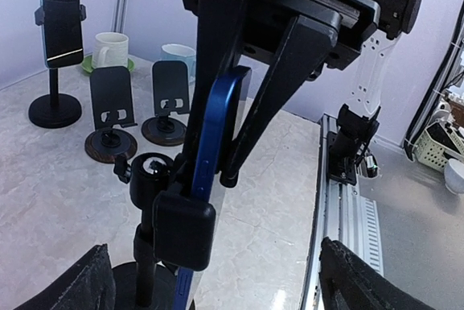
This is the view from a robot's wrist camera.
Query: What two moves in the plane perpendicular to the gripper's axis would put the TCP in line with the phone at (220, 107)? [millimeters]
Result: 2 mm right and 45 mm up
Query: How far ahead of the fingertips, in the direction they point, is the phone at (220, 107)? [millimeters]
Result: 35 mm
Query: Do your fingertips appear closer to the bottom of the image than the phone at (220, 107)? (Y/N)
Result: Y
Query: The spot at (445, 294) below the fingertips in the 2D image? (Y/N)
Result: Y
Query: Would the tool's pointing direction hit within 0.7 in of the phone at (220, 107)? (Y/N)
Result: N
